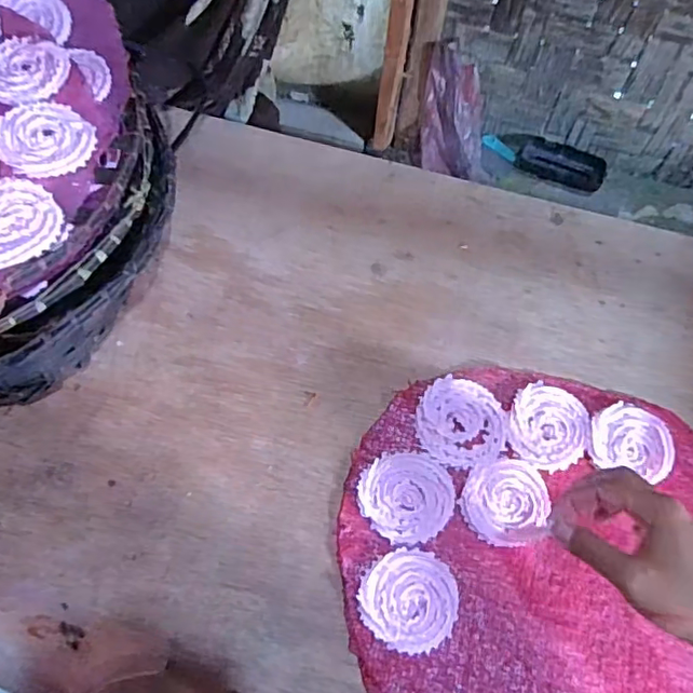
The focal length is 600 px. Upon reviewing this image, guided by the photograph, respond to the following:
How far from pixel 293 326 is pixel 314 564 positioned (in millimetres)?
220

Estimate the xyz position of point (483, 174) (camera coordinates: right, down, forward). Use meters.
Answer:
(0.183, -0.231, 0.810)

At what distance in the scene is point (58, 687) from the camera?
28.4 cm

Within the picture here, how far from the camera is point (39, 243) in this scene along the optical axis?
454 millimetres

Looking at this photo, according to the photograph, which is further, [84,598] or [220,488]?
[220,488]

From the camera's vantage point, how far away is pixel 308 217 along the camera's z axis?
2.131 feet

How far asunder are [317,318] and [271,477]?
0.163 meters

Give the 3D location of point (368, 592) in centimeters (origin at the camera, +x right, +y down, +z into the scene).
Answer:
(1.7, 19.0, 46.9)

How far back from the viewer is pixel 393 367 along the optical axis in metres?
0.574

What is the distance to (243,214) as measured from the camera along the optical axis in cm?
64.7

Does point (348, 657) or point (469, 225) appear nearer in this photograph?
point (348, 657)

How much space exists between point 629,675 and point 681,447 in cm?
20.1

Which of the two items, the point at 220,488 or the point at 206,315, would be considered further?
the point at 206,315

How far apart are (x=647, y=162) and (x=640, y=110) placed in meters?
0.083

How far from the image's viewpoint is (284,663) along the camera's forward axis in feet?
1.472

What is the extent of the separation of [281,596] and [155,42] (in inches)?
22.17

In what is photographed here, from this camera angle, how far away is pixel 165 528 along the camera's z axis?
1.607 feet

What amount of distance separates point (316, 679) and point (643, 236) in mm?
550

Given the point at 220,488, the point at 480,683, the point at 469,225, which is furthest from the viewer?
the point at 469,225

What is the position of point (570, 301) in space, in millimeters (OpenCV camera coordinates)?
(229, -46, 619)

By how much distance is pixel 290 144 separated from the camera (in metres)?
0.712

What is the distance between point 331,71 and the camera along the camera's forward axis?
781 millimetres

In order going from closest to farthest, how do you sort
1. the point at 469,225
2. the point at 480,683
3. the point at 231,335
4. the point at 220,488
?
1. the point at 480,683
2. the point at 220,488
3. the point at 231,335
4. the point at 469,225
